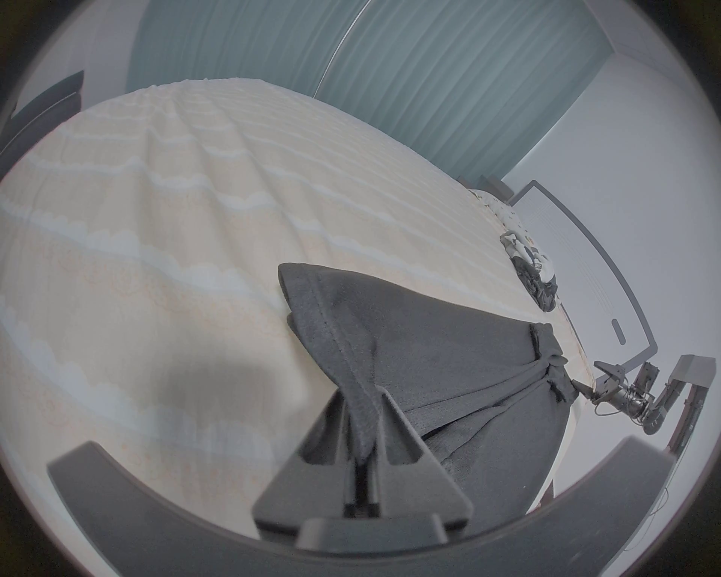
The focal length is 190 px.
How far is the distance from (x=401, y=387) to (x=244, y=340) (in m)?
0.09

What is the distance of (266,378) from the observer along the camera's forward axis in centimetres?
7.6

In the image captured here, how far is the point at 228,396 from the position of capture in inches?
2.53

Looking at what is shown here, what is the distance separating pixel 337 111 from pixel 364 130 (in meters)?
0.23

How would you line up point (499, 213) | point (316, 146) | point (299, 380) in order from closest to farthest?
point (299, 380)
point (316, 146)
point (499, 213)

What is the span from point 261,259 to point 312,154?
0.22 metres

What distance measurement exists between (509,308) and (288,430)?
0.39m

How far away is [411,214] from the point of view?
28.7cm

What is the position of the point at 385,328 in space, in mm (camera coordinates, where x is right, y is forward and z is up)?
(17, 128, -26)

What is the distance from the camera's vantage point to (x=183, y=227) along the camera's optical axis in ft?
0.29

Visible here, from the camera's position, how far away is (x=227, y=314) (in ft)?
0.27

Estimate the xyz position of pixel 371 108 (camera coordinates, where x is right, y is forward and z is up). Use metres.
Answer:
(0.083, 1.026, 1.219)

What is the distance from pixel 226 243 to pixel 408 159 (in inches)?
29.82

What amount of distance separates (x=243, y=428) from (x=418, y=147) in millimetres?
1714

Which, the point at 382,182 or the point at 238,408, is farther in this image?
the point at 382,182

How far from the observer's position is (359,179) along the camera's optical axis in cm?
26.8

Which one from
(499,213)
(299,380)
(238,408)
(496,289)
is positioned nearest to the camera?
(238,408)

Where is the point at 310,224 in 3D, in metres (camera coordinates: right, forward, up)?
(-0.040, 0.151, 0.052)

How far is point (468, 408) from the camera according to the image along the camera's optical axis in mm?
125

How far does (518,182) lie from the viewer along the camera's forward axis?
126.2 centimetres

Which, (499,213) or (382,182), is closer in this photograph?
(382,182)

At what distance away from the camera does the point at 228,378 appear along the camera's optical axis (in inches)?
2.67
